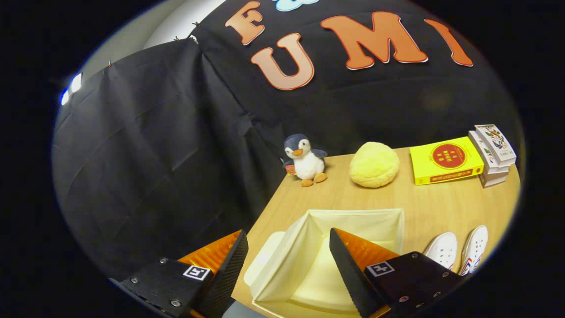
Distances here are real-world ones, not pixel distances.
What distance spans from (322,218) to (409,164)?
454 millimetres

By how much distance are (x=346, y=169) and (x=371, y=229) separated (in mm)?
421

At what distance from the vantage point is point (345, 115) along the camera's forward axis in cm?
73.0

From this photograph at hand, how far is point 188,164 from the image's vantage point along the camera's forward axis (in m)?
0.819

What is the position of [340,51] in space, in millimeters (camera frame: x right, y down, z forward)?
(244, -535, 519)

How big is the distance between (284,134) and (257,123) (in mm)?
198

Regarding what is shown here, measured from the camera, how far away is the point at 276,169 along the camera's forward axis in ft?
3.727

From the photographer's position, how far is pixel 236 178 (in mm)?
1047

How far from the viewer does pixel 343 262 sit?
8.9 centimetres

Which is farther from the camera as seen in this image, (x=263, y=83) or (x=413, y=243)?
(x=263, y=83)

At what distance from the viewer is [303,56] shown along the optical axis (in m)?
0.627

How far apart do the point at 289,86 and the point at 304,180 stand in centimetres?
56.1

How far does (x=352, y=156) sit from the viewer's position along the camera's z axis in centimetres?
74.3

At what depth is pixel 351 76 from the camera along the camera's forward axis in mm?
584

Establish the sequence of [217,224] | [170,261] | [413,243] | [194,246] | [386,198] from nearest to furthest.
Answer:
[170,261] < [413,243] < [386,198] < [194,246] < [217,224]

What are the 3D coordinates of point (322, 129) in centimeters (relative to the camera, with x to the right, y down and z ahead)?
(21.9, -18.3, 85.9)

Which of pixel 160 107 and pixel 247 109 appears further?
pixel 247 109
